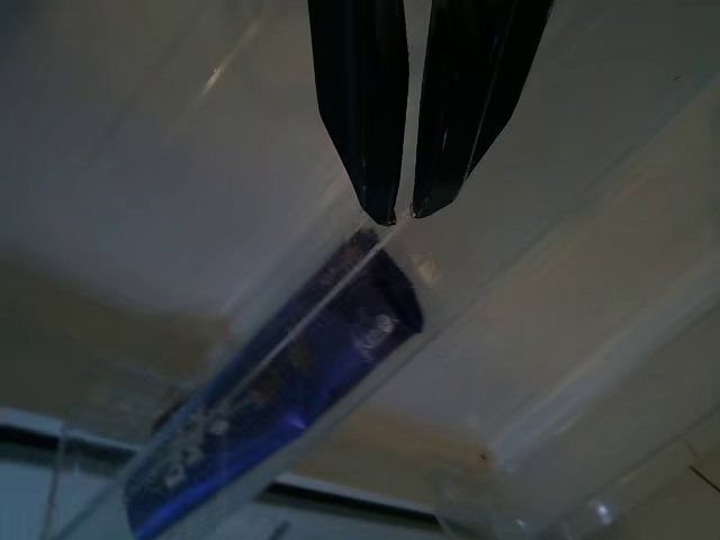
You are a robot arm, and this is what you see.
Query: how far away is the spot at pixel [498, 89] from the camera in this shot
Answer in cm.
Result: 7.0 cm
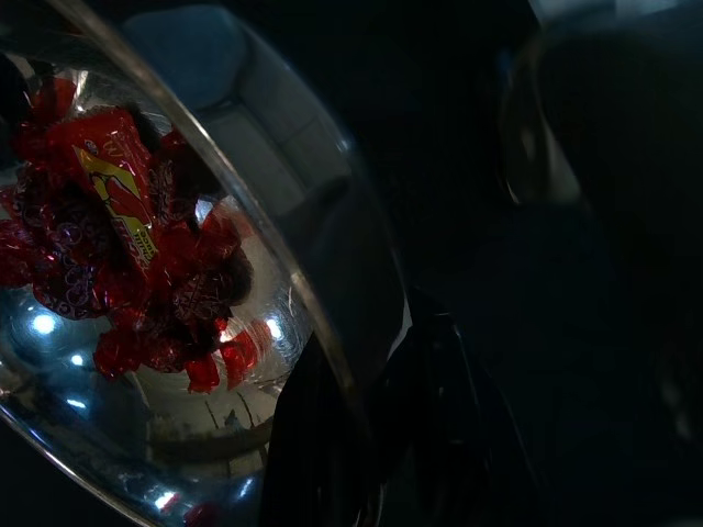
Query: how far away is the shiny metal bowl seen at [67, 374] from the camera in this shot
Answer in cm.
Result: 19.6 cm
